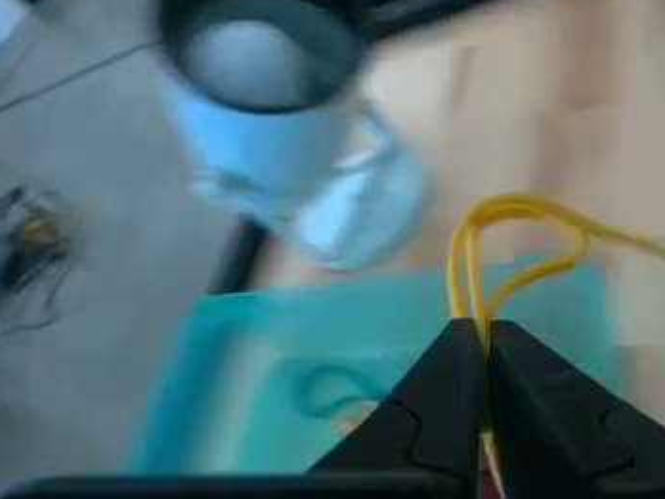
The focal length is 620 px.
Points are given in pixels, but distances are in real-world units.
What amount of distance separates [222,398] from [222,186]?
142 millimetres

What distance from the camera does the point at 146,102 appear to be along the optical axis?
3237 mm

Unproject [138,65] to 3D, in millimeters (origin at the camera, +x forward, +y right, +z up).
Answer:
(3596, -1052, 1017)

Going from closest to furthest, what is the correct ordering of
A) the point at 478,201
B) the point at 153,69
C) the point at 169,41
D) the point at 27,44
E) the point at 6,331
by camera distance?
the point at 169,41 < the point at 478,201 < the point at 6,331 < the point at 153,69 < the point at 27,44

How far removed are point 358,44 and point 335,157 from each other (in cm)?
6.8

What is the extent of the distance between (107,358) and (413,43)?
1.889 m

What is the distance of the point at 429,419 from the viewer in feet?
0.223

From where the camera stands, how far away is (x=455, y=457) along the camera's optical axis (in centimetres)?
6.0

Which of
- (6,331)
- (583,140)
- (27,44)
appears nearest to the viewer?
(583,140)

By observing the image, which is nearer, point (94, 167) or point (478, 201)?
point (478, 201)

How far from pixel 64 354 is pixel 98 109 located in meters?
1.689

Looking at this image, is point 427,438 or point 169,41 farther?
point 169,41

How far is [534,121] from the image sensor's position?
0.397 metres

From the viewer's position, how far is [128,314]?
7.367 feet

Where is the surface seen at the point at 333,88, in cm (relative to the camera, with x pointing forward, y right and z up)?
(31.2, 0.1, 8.0)

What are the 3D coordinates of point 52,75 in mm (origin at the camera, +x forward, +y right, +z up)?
(4220, -1757, 1112)

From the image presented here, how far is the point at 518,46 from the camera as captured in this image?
44.8cm

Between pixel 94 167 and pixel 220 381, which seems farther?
pixel 94 167

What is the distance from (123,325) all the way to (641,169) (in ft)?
6.914

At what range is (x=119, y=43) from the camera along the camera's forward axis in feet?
12.566

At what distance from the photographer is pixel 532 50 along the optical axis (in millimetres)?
437

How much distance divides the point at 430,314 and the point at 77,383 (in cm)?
210.4

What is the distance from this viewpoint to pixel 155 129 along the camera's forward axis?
298.5cm
